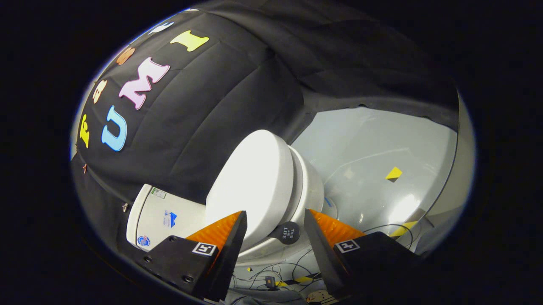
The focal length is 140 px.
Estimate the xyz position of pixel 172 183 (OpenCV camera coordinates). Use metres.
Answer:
(-0.686, 0.192, 0.734)

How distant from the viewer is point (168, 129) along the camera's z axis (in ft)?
1.97

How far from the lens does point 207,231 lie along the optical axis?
8.9 cm

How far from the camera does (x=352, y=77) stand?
0.50m

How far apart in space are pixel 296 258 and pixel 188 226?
0.38 metres

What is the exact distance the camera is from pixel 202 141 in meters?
0.72

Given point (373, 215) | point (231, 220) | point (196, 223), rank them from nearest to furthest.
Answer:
point (231, 220)
point (373, 215)
point (196, 223)

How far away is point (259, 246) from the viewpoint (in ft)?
0.56

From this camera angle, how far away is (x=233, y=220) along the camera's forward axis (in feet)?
0.37

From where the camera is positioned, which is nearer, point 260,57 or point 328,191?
point 328,191

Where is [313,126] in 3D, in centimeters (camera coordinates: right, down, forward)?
(22.7, -21.9, 78.3)

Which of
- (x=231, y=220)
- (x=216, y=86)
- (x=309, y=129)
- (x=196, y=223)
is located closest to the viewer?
(x=231, y=220)

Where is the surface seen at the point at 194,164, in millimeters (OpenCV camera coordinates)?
(-495, 45, 761)

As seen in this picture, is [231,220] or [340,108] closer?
[231,220]

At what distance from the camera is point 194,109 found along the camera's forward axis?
0.62 m

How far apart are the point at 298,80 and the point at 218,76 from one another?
0.51 m

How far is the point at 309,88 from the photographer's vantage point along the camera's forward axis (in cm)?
79.0

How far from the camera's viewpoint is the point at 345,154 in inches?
20.04

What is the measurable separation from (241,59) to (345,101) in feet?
2.19

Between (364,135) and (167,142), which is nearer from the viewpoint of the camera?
(364,135)

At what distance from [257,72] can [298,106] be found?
1.280 feet

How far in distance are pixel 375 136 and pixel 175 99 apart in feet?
3.19

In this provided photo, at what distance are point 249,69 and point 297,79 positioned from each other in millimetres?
330
